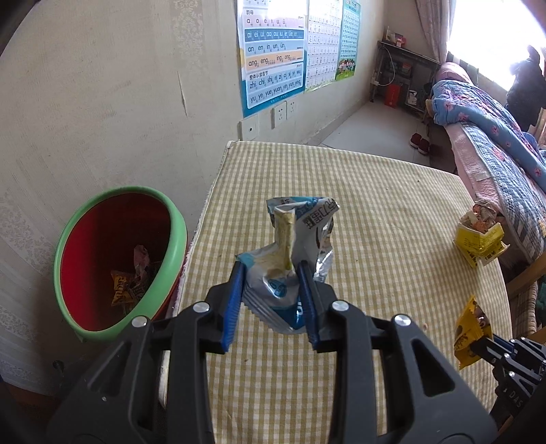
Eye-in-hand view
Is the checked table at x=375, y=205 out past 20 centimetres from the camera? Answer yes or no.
yes
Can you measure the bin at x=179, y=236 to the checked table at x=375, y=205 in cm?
roughly 27.9 centimetres
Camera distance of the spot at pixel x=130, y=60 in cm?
roughly 24.5 centimetres
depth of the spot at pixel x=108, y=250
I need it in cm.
roughly 31.4 centimetres
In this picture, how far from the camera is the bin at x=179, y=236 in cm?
roughly 22.6 centimetres
